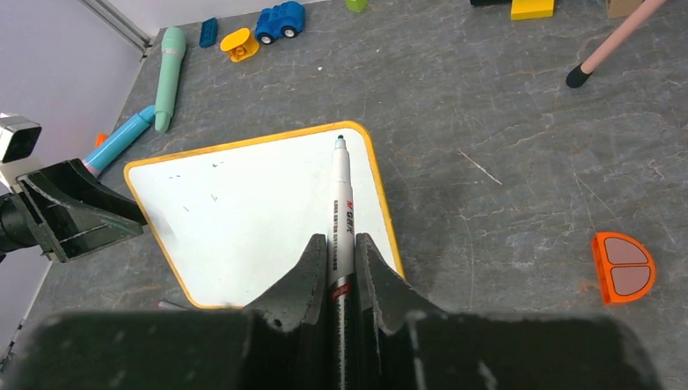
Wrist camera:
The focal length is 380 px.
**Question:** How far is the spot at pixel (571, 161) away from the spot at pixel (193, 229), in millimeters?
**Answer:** ~431 millimeters.

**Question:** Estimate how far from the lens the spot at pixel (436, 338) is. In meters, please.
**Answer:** ~0.035 meters.

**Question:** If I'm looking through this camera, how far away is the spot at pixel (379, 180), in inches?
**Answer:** ~13.6 inches.

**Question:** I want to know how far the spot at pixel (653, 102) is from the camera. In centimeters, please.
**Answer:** ~40.0 centimeters.

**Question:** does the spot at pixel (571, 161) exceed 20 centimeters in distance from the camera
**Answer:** Yes.

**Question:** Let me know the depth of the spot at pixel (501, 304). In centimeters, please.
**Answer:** ~38.6 centimeters.

